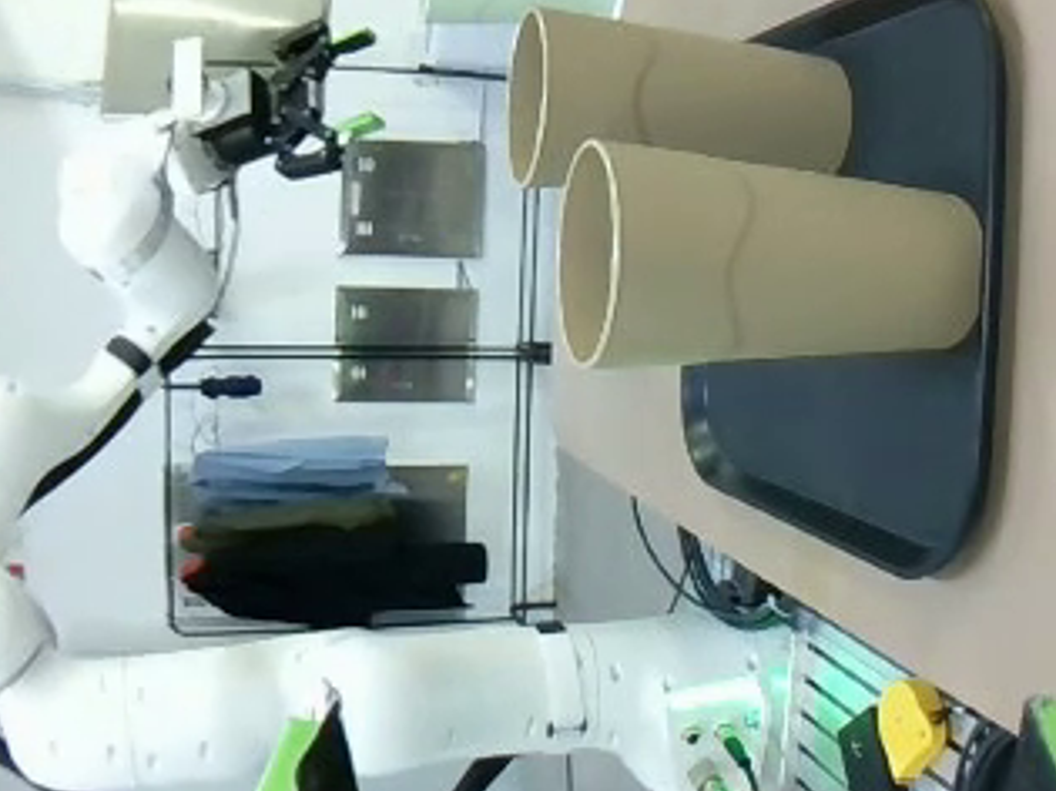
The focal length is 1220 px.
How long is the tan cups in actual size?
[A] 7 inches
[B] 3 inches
[A]
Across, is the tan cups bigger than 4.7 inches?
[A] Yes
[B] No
[B]
